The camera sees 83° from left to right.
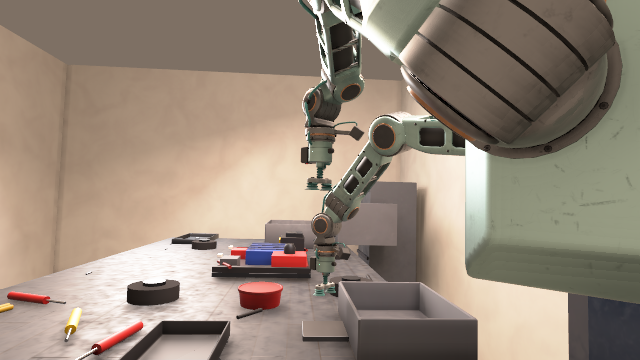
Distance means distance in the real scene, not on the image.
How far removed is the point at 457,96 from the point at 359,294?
1056 mm

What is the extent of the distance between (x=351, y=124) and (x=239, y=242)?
2.115m

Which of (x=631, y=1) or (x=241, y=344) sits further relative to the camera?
(x=241, y=344)

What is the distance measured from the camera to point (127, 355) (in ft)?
2.446

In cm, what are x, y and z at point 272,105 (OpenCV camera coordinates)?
(-56.9, -89.2, 433.9)

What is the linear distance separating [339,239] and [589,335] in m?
2.025

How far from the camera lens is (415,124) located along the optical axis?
0.766 meters

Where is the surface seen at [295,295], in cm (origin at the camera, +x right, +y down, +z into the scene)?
(-9.3, 43.9, 137.9)

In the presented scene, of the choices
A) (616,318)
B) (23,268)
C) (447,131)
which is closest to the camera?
(447,131)

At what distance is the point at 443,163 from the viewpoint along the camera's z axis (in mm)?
3115

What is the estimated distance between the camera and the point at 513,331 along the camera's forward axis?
81.16 inches

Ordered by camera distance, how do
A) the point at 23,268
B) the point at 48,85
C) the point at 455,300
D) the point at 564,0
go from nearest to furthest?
the point at 564,0 → the point at 455,300 → the point at 23,268 → the point at 48,85

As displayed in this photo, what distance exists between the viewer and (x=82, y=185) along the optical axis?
4.142 m

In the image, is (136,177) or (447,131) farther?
(136,177)

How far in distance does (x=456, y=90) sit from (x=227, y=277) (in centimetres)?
160.7

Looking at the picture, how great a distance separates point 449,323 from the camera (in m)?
0.828

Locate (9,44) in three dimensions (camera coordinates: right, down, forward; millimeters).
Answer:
(-2882, -1258, 3364)

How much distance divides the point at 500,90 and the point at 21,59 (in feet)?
15.086

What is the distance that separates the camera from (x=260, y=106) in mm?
4329

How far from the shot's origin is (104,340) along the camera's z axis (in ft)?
2.762

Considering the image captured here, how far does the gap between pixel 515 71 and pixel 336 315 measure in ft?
3.497

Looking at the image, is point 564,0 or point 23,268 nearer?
point 564,0

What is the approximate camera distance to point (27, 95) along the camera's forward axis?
3.606 meters
